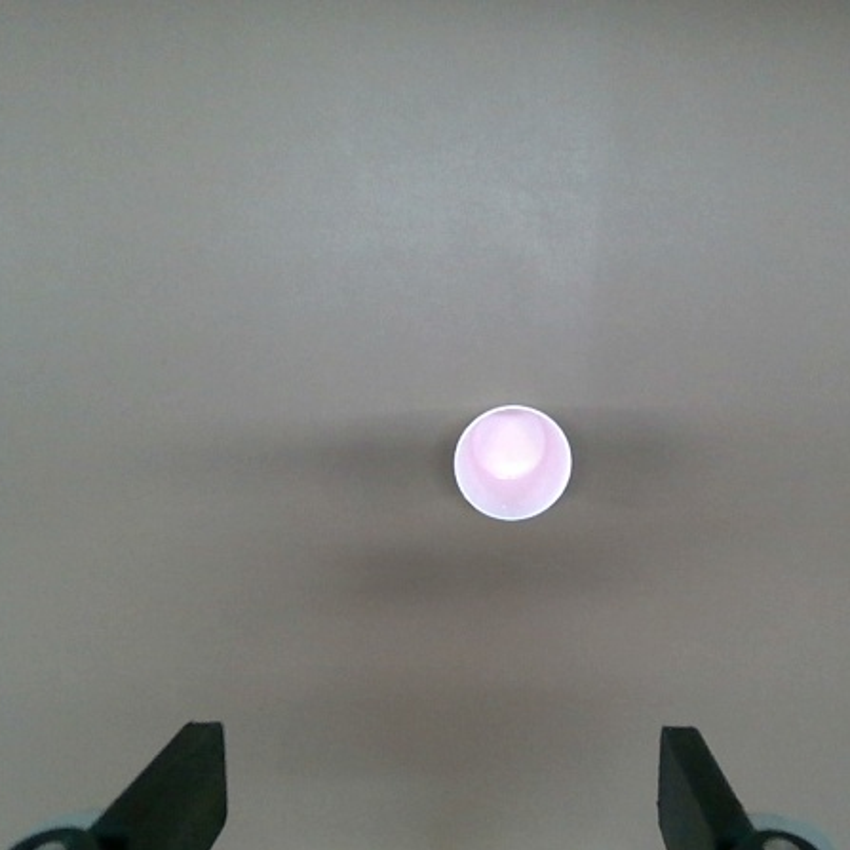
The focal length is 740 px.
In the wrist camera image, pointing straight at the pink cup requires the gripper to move up.
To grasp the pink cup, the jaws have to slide right.
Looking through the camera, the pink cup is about 55.6 centimeters away.
